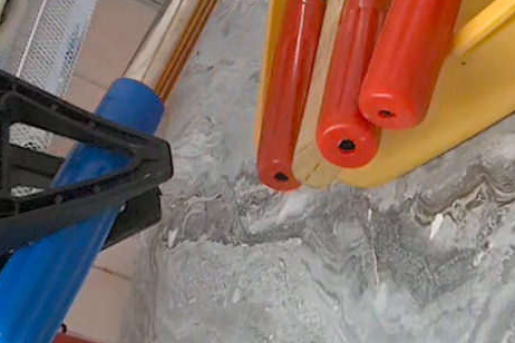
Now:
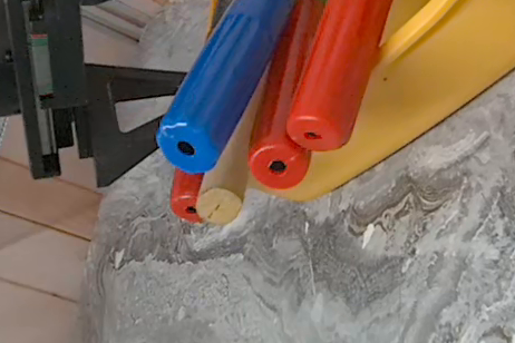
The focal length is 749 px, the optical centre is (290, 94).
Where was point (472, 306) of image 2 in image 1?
out of view
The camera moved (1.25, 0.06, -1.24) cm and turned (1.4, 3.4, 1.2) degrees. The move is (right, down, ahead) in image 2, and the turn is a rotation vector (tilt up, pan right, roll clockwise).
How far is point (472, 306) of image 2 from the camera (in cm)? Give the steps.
In image 1: out of view, so can't triangulate
Estimated depth ≈ 32.9 cm
